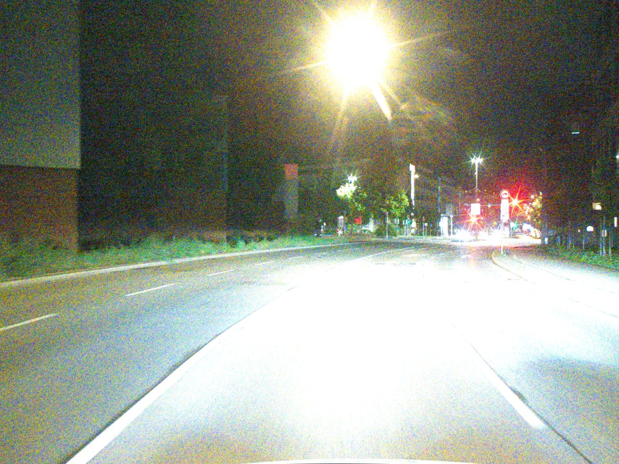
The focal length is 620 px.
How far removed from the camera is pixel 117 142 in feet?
114

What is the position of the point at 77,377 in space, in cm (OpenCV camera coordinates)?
(-233, 139, 637)

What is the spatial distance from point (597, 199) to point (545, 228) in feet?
114

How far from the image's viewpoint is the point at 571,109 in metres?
62.6

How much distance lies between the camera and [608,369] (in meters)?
6.94

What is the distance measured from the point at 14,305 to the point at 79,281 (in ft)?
16.8

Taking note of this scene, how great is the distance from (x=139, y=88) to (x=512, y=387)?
31.7 metres

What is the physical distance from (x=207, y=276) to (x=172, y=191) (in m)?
28.9

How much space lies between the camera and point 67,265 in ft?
62.9

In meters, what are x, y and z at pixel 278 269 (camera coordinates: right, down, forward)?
(-1.19, 1.36, 23.89)

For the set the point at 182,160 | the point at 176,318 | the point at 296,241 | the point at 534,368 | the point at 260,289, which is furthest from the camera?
the point at 296,241

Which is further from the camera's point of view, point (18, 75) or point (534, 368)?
point (18, 75)

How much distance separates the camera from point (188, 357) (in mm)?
7431

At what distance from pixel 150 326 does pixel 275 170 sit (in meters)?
48.7

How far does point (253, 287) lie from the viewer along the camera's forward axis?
53.6ft

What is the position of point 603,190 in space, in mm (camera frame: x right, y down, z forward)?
(13973, -1896, 29163)

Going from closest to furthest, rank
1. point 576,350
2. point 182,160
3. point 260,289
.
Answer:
point 576,350, point 260,289, point 182,160

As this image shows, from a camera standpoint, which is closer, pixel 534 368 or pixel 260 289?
pixel 534 368

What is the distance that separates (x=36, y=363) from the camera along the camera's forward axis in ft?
23.4

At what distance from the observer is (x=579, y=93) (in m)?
65.1

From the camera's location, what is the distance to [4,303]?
12.2m

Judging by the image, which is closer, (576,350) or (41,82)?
(576,350)

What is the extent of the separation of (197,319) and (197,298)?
3261 mm
